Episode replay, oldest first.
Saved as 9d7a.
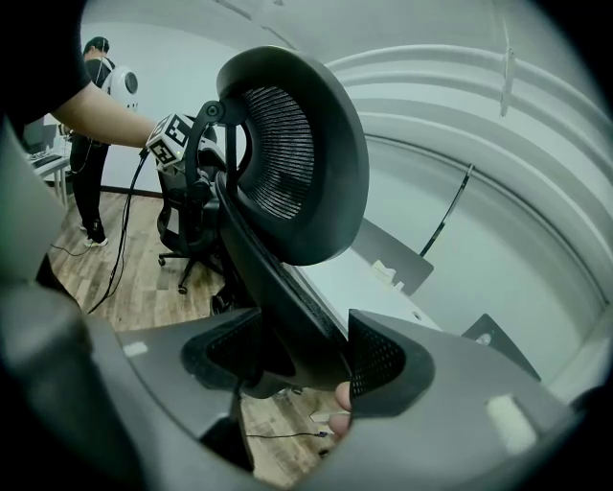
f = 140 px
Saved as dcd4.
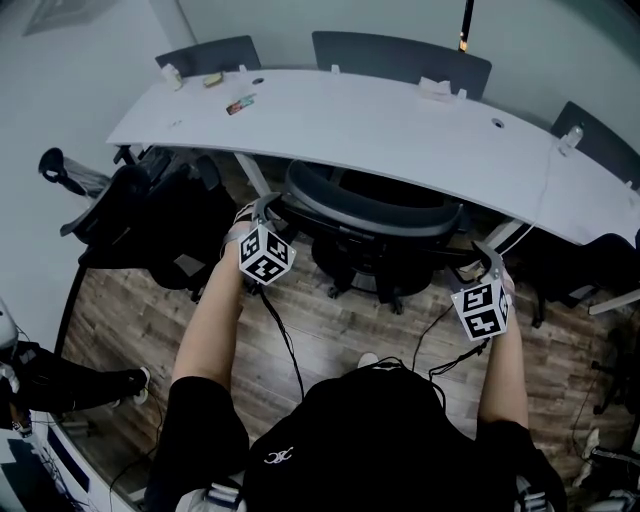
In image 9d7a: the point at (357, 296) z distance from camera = 57.3 centimetres.
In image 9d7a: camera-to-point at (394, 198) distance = 109.3 centimetres.
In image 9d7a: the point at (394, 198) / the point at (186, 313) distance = 182.7 centimetres.
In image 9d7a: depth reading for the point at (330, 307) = 46.3 centimetres.
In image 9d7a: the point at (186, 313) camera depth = 77.5 centimetres.
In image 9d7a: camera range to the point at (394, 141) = 105.4 centimetres.
